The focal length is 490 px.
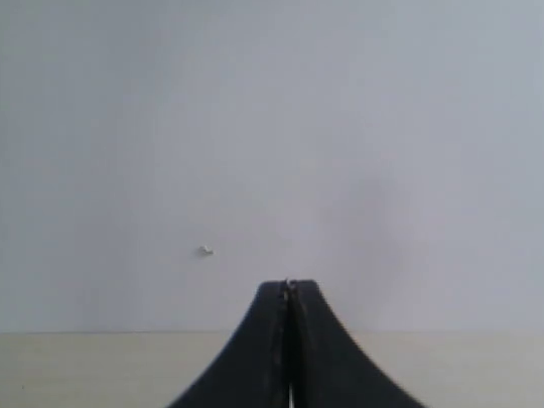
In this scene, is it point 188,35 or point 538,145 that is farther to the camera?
point 538,145

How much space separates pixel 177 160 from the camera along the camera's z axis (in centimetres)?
63.1

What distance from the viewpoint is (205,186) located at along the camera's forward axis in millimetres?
655

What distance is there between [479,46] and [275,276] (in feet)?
1.45

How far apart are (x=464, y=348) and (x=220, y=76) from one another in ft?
1.90

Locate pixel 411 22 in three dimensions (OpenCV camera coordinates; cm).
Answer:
(18.8, -24.5, 66.0)

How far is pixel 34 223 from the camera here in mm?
609

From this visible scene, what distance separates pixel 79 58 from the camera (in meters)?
0.56

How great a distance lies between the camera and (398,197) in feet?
2.45

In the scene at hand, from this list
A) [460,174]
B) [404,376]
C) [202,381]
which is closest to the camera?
[202,381]

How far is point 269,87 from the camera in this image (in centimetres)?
63.3

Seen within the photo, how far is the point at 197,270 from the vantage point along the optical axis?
693mm

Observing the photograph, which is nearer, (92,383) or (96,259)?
(92,383)

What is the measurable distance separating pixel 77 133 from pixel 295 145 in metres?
0.27

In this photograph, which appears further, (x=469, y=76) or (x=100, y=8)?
(x=469, y=76)

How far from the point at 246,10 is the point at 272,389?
0.58 m

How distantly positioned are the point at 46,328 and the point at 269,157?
1.192 ft

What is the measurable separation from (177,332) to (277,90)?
1.200ft

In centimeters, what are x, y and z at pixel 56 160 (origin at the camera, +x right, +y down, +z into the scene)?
(-25.1, -5.1, 58.8)

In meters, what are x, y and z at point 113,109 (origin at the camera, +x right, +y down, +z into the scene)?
(-0.186, -0.111, 0.585)

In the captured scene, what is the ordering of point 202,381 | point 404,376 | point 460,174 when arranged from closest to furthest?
1. point 202,381
2. point 404,376
3. point 460,174

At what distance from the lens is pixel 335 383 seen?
0.246 feet

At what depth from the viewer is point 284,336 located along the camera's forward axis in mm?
92
